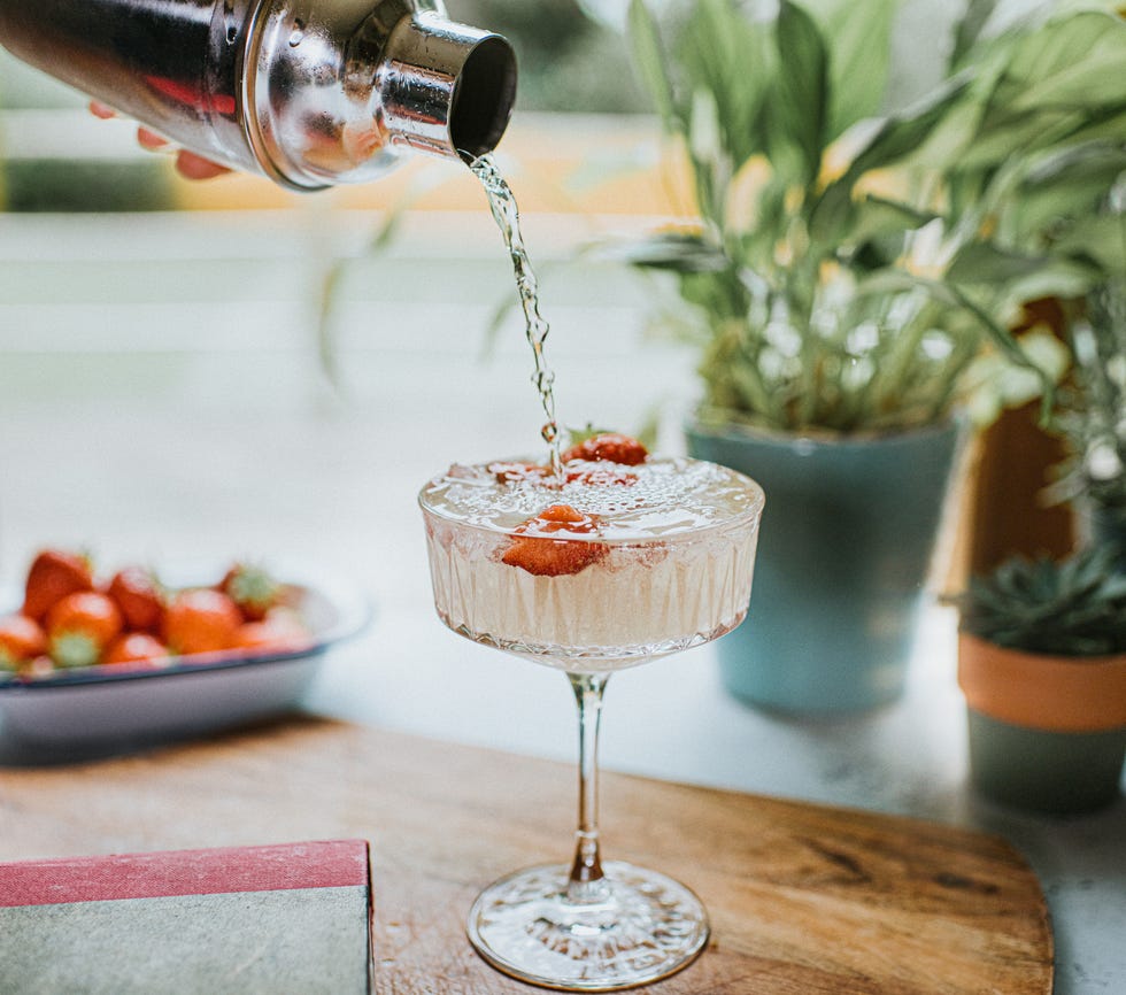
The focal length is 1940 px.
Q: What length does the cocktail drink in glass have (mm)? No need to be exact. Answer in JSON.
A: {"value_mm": 170}
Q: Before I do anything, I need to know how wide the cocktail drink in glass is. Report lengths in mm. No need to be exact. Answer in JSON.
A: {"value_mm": 88}
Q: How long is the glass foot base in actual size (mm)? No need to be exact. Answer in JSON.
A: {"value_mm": 77}
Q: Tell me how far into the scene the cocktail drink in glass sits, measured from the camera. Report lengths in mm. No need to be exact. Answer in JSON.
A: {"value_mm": 581}
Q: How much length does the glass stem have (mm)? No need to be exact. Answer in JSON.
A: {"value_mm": 76}
